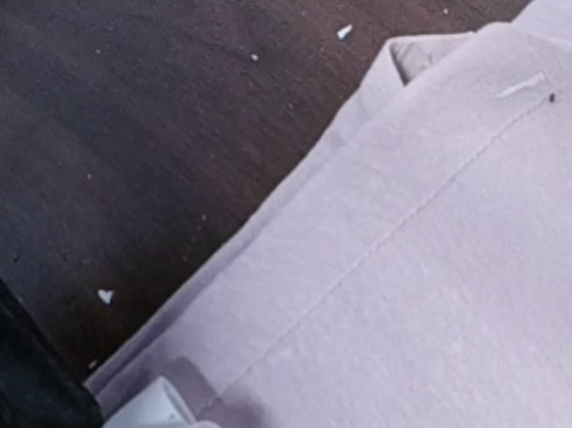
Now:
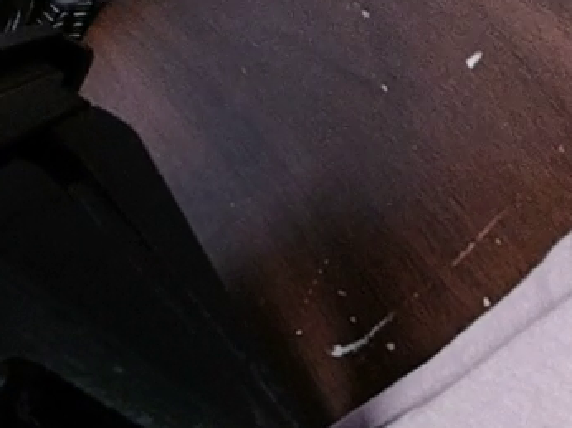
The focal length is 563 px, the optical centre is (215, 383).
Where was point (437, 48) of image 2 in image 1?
[307, 21]
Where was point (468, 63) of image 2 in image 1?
[339, 32]
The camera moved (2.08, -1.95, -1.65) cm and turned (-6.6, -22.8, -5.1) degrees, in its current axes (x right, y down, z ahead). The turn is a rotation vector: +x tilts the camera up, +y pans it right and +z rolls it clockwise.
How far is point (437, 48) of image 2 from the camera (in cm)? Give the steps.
Same point in image 1: (307, 21)
Lens distortion: too large to triangulate
Estimated depth ≈ 9.8 cm
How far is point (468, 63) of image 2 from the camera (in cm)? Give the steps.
Same point in image 1: (339, 32)
Lens distortion: too large to triangulate
Estimated depth ≈ 9.3 cm
